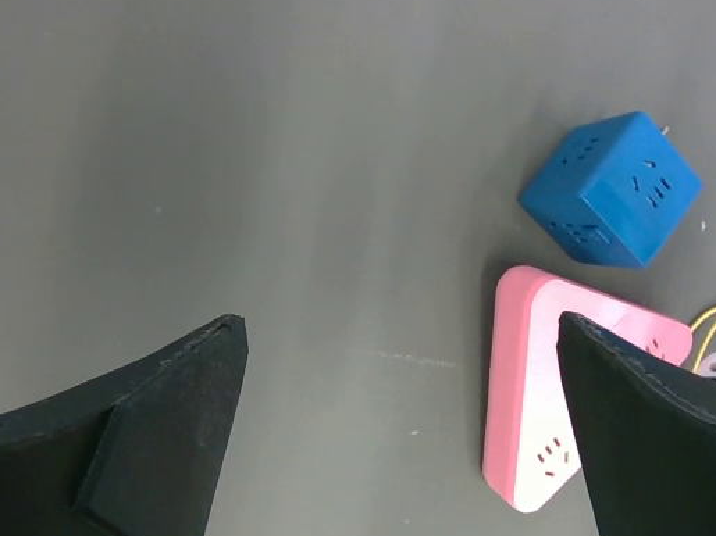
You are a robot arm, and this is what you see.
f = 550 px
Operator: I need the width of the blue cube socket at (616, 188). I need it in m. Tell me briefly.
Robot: Looks like 0.080 meters.
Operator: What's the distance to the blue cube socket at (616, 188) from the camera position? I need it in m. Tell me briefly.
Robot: About 0.269 meters.
